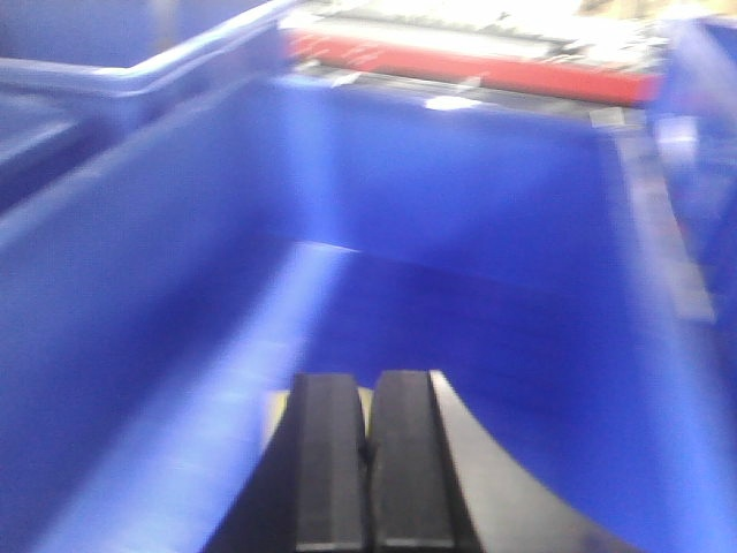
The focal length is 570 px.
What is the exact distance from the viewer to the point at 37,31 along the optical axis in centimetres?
87.6

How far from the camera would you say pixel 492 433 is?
438 millimetres

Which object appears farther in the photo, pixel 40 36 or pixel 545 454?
pixel 40 36

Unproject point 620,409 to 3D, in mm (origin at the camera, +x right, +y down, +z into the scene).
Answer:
(133, 80, 302)

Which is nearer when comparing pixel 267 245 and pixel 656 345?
pixel 656 345

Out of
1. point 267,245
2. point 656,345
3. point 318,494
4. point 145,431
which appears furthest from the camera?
point 267,245

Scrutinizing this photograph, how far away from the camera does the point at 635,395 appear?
0.931 feet

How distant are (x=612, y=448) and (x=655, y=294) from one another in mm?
85

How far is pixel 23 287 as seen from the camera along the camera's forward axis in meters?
0.305

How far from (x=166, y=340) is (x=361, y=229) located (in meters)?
0.210

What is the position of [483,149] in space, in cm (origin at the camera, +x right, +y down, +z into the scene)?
(10.0, -9.4, 49.5)

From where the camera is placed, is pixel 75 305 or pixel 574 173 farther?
pixel 574 173

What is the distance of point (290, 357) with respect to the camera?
456mm

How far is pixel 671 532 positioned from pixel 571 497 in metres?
0.174

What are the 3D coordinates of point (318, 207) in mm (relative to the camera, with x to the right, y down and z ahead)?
(-49, -49, 563)

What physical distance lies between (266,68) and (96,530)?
50.7 cm

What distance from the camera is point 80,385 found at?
1.185 ft

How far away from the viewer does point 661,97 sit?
0.729 m

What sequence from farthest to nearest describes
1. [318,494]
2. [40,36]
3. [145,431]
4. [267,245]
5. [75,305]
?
[40,36] > [267,245] > [145,431] > [75,305] > [318,494]

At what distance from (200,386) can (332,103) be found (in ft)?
0.875

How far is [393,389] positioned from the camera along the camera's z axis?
10.7cm

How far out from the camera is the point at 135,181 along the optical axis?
385mm
